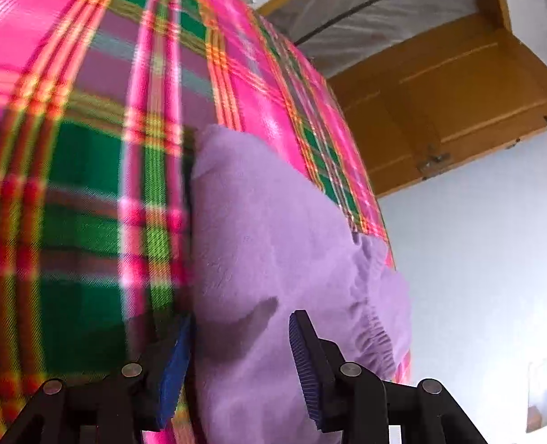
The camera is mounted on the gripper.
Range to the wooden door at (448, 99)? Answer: 1.194 m
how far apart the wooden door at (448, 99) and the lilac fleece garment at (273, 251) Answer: 1.598 m
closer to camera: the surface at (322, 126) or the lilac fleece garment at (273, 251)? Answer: The lilac fleece garment at (273, 251)
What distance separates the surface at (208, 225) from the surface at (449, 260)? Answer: 1.412 m
